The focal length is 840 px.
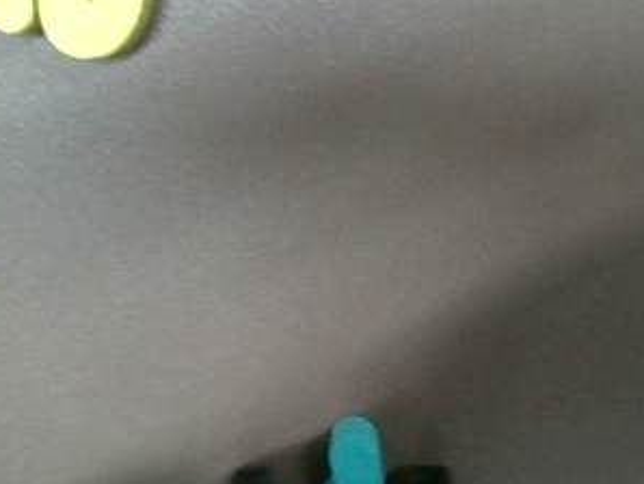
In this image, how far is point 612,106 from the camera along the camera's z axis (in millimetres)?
142

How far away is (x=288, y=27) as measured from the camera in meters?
0.140

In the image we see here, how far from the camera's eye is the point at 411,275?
15.0 cm

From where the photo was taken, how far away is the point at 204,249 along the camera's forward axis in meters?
0.150

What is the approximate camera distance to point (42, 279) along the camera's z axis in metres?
0.152

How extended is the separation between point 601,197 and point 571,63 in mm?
25

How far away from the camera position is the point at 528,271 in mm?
150

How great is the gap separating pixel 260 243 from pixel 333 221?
0.044ft

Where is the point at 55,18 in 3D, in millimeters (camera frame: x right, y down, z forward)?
(-42, -36, 135)

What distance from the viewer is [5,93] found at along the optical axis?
14.4 centimetres

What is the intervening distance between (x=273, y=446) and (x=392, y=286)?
3.8 centimetres

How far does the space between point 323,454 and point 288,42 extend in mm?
76

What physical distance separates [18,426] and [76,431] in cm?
1.0

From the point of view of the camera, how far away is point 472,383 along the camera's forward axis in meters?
0.155

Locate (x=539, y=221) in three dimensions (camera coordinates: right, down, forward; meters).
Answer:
(0.039, -0.004, 0.147)

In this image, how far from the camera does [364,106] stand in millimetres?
143

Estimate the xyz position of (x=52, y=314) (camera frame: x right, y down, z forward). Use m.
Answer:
(-0.047, 0.013, 0.153)

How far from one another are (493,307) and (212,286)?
5.1 cm
